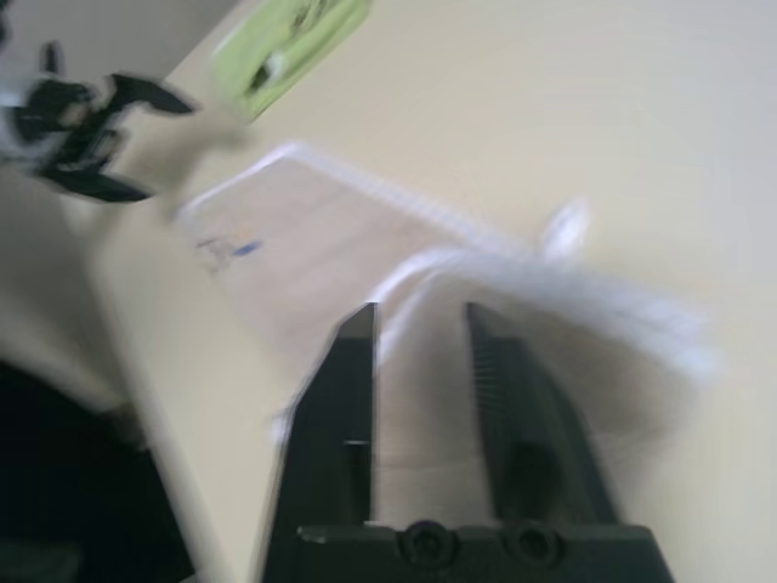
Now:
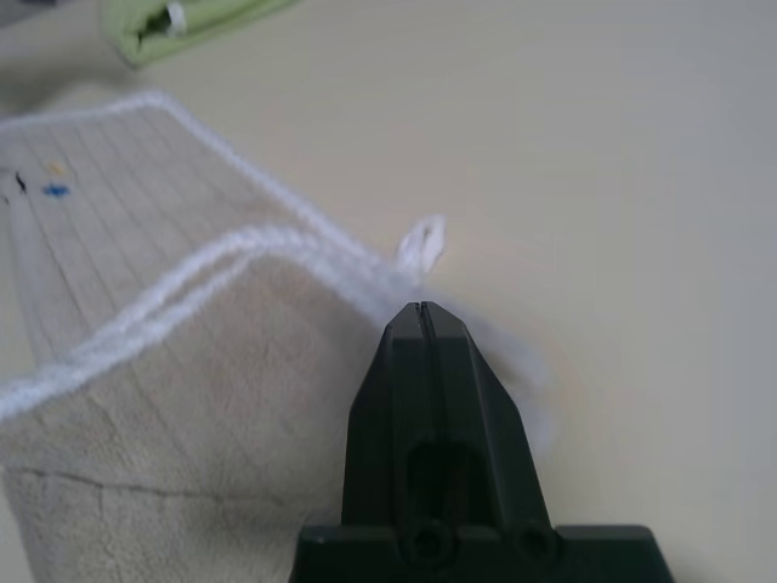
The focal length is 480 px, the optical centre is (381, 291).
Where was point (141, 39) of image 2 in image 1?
[248, 98]
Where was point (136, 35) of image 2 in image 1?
[244, 97]
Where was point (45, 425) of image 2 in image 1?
hidden
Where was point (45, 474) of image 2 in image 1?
hidden
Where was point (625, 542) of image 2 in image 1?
on the gripper
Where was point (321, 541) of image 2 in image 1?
on the gripper
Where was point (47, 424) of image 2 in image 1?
hidden
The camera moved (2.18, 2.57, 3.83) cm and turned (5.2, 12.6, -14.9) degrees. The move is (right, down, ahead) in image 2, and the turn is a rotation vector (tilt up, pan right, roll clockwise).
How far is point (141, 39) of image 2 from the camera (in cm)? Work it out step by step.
In image 1: (248, 98)
Lens distortion: small
Without the rotation = (248, 98) rotated by (-5.2, -12.6, 14.9) degrees = (187, 92)
Shift in y = 92 - 39 = 53 px
Pixels from centre = 92 - 291 = -199 px
Depth = (focal length · move down - pixels from centre · move ahead) / shift = (480 · 2.57 - (-199) · 3.83) / 53 = (1233.6 - (-762.17)) / 53 = 1995.77 / 53 = 37.7 cm
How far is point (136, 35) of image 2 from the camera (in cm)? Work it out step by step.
In image 1: (244, 97)
Lens distortion: small
Without the rotation = (244, 97) rotated by (-5.2, -12.6, 14.9) degrees = (183, 89)
Shift in y = 89 - 35 = 54 px
Pixels from centre = 89 - 291 = -202 px
Depth = (focal length · move down - pixels from centre · move ahead) / shift = (480 · 2.57 - (-202) · 3.83) / 54 = (1233.6 - (-773.66)) / 54 = 2007.26 / 54 = 37.2 cm
